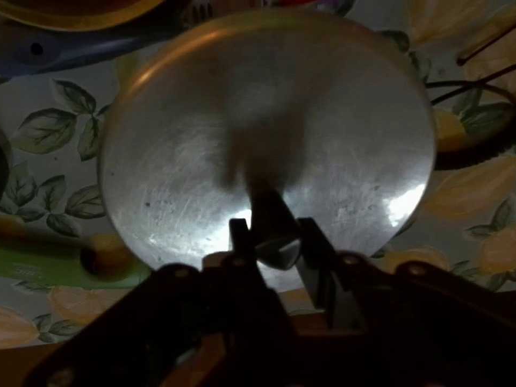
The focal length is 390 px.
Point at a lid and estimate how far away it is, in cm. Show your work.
Location: (278, 100)
Edge pixels: (100, 149), (433, 122)
Size in pixels = √((433 - 100)² + (149 - 122)²) = 334 px
Physical size ≈ 13.7 cm
Depth = focal length × physical size / size in pixels = 390 × 13.7 / 334 = 16.0 cm
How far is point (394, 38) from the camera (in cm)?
27.9
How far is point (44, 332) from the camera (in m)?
0.42
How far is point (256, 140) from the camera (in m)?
0.16
